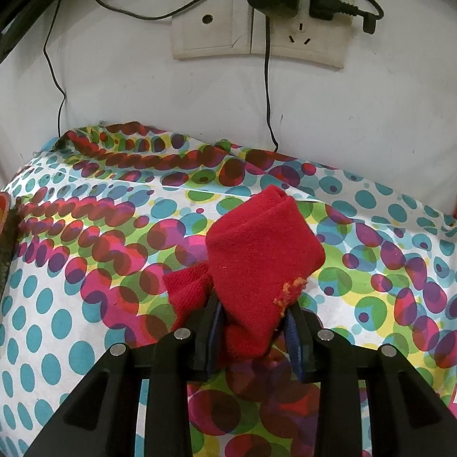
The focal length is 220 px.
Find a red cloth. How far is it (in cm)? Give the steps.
Position in the image: (263, 249)
Endpoints: (206, 245), (293, 302)
Size in the image = sqrt((293 - 206)^2 + (302 - 245)^2) = 104 px
Physical size ≈ 4.7 cm
Depth = focal length * physical size / size in the image = 220 * 4.7 / 104 = 9.9 cm
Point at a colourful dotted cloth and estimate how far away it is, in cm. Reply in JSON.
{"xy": [121, 205], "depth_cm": 18.1}
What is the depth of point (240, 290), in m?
0.090
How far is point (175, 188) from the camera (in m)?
0.196
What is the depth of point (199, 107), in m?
0.205
